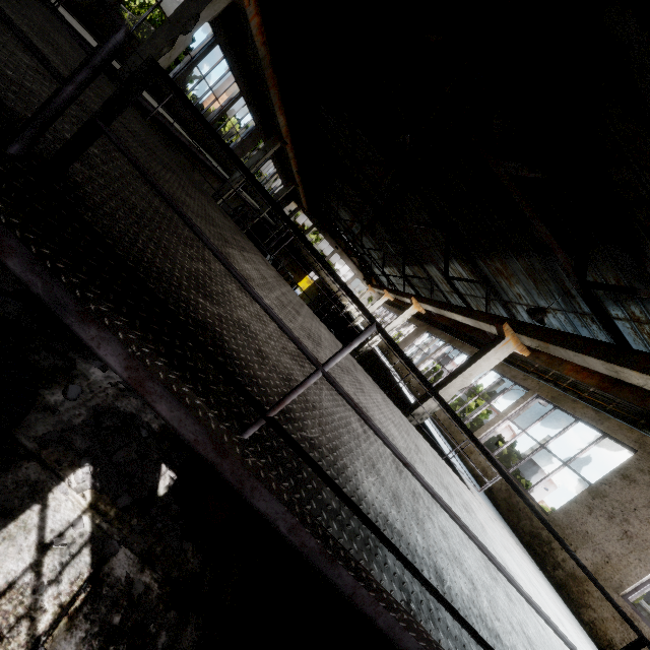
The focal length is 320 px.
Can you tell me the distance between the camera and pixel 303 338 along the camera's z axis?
3.55 meters

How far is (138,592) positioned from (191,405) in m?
5.06

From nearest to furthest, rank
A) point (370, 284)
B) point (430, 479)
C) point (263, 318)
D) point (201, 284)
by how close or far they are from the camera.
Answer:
point (201, 284), point (263, 318), point (430, 479), point (370, 284)

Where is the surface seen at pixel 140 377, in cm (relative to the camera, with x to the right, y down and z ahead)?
(-72, 21, 128)

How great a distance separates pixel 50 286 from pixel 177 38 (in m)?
10.6

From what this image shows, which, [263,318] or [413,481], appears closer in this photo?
[263,318]

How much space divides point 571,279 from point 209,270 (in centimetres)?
694

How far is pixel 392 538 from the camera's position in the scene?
1722 mm

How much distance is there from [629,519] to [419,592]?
8454 millimetres

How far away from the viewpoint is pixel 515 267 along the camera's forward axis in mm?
10758

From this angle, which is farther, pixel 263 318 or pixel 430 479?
pixel 430 479

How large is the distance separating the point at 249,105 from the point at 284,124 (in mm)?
3856

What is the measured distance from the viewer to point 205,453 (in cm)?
133

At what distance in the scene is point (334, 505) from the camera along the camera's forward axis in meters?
1.45

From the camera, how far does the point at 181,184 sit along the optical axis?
13.4 ft

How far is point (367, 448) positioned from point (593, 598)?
24.5ft

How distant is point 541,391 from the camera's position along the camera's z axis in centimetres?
1133

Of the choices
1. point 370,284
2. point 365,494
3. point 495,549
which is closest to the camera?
point 365,494

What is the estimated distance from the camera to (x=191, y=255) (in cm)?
233

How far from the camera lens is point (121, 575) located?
172 inches

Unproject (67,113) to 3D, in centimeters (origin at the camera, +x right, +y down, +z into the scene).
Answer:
(-181, -149, 228)

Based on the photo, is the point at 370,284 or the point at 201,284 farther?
the point at 370,284

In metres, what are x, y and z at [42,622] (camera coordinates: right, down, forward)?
(-3.03, 3.18, 3.48)
